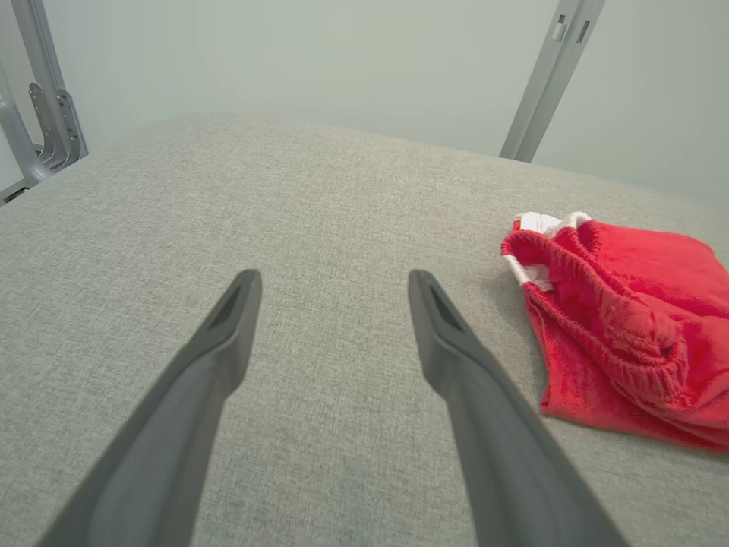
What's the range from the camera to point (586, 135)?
723 millimeters
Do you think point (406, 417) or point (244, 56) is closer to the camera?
point (406, 417)
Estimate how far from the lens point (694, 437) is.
188 millimeters
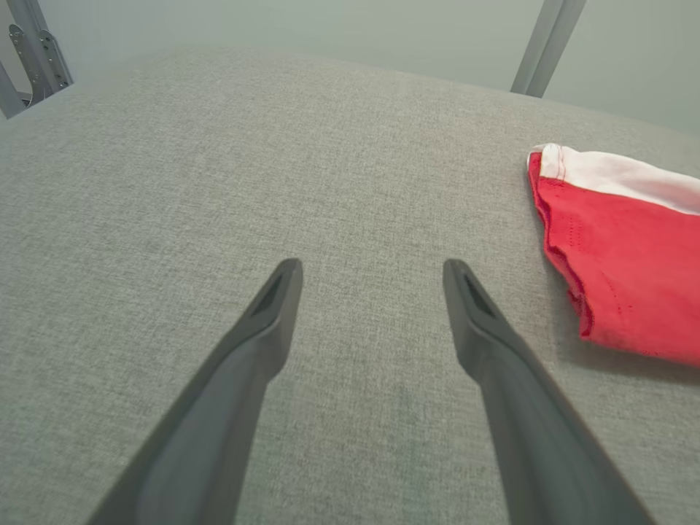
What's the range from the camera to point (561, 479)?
55 millimeters
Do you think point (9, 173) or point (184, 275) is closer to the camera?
point (184, 275)
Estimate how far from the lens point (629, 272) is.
172 millimeters
